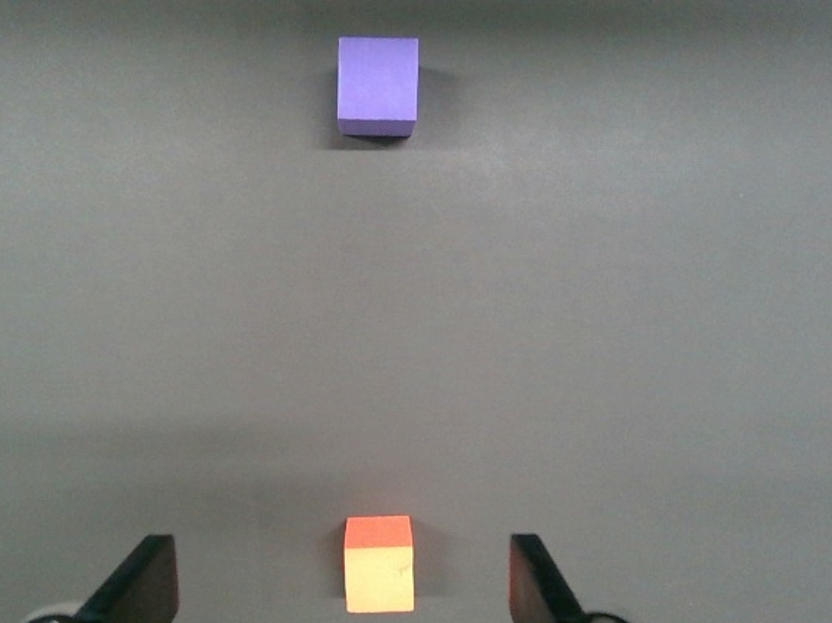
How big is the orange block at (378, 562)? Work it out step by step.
True size ≈ 8.5 cm
Opposite edges: (378, 516), (378, 613)
Apparent size = 613 - 516 = 97 px
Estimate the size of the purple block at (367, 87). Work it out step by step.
True size ≈ 6.2 cm
Opposite edges: (336, 87), (417, 87)
Apparent size = 417 - 336 = 81 px
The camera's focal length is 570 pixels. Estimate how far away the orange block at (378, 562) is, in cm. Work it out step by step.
Depth = focal length × true size / apparent size = 570 × 8.5 / 97 = 49.9 cm
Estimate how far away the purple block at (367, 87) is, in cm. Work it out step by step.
Depth = focal length × true size / apparent size = 570 × 6.2 / 81 = 43.6 cm
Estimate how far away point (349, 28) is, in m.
0.481
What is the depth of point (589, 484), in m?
0.547
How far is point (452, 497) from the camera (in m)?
0.550
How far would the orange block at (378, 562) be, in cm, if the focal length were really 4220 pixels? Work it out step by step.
Depth = focal length × true size / apparent size = 4220 × 8.5 / 97 = 369.8 cm
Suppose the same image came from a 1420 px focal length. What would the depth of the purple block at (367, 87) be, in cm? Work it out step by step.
Depth = focal length × true size / apparent size = 1420 × 6.2 / 81 = 108.7 cm
